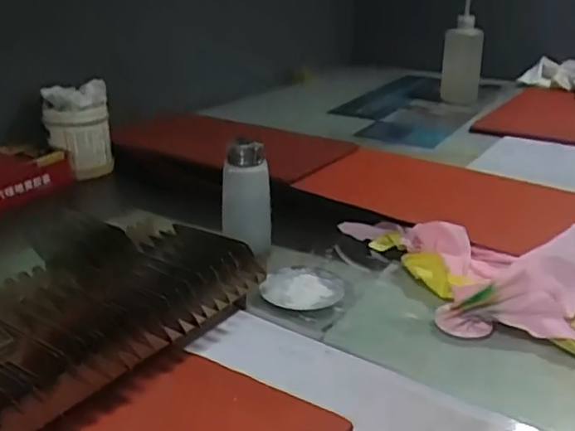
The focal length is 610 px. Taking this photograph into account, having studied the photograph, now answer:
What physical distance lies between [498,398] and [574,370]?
77mm

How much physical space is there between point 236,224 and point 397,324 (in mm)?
218

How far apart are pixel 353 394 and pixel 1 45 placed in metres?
0.79

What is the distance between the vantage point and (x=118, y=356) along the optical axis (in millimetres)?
441

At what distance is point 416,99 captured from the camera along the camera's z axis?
4.266 feet

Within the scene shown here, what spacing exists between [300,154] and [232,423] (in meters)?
0.69

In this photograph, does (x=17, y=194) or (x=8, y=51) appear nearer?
(x=17, y=194)

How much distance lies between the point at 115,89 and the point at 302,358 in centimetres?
69.6

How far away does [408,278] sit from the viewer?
629 millimetres

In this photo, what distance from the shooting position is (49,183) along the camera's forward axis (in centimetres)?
88.7

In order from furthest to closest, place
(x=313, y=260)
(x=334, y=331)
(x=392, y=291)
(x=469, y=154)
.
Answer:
(x=469, y=154) > (x=313, y=260) > (x=392, y=291) > (x=334, y=331)

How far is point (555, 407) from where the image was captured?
45.9 cm

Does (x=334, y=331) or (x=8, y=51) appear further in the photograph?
(x=8, y=51)

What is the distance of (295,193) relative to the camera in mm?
752

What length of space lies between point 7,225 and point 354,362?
21.55 inches

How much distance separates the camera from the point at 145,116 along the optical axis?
1067 millimetres

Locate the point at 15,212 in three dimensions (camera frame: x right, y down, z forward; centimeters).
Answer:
(-37.3, -0.4, 83.6)

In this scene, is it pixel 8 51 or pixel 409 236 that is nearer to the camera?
pixel 409 236

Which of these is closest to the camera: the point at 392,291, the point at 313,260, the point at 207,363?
the point at 207,363

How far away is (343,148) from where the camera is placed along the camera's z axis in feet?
3.32

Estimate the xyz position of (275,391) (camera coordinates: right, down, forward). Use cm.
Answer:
(-0.9, 13.2, 45.6)

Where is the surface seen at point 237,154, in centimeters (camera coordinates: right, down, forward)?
(-5.4, -6.6, 65.7)

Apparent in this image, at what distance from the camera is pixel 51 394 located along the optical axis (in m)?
0.41
